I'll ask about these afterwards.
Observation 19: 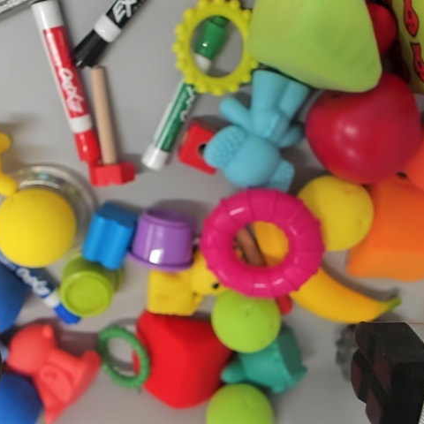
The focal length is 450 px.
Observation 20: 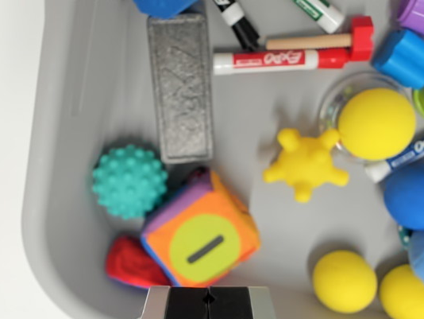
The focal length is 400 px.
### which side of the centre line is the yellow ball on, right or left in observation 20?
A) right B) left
A) right

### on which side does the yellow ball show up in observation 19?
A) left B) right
A) left

